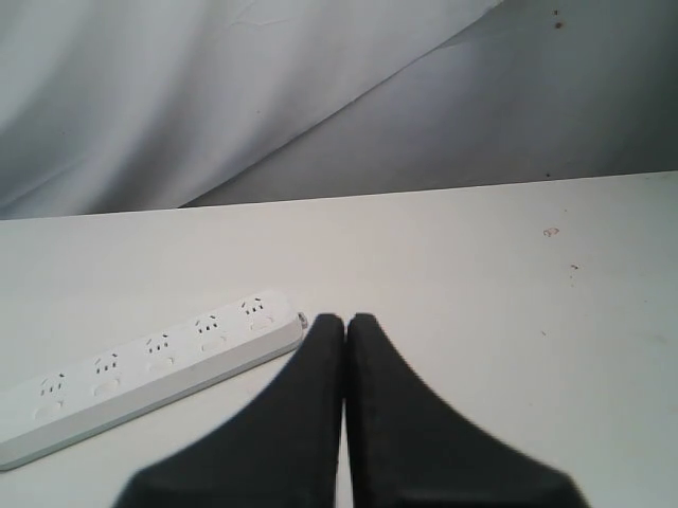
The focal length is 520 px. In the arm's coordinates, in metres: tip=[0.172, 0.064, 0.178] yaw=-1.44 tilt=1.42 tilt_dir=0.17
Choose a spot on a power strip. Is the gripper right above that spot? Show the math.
Power strip: at (59, 407)
Going straight down, the gripper lands: below the image
Offset right in the image ~ -0.251 m
Offset up in the image ~ 0.197 m
Image right, in the arm's axes = (cos(yaw), sin(yaw)) = (cos(-1.44), sin(-1.44)) = (0.130, -0.991)
Image up, in the arm's axes = (-sin(yaw), cos(yaw)) = (0.991, 0.130)
Move = offset right * image right + offset up * image up = -0.251 * (0.130, -0.991) + 0.197 * (0.991, 0.130) = (0.163, 0.274) m
New position = tip + move = (0.172, 0.064) + (0.163, 0.274) = (0.335, 0.338) m
Distance to move = sqrt(0.163**2 + 0.274**2) = 0.319 m
Lined up (within 0.02 m)? 0.319 >= 0.02, so no
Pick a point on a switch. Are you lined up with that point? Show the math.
Switch: at (107, 386)
Going straight down, the gripper lands: below the image
Offset right in the image ~ -0.221 m
Offset up in the image ~ 0.215 m
Image right, in the arm's axes = (cos(yaw), sin(yaw)) = (cos(-1.44), sin(-1.44)) = (0.130, -0.991)
Image up, in the arm's axes = (-sin(yaw), cos(yaw)) = (0.991, 0.130)
Move = offset right * image right + offset up * image up = -0.221 * (0.130, -0.991) + 0.215 * (0.991, 0.130) = (0.184, 0.247) m
New position = tip + move = (0.172, 0.064) + (0.184, 0.247) = (0.356, 0.311) m
Distance to move = sqrt(0.184**2 + 0.247**2) = 0.308 m
Lined up (within 0.02 m)? 0.308 >= 0.02, so no
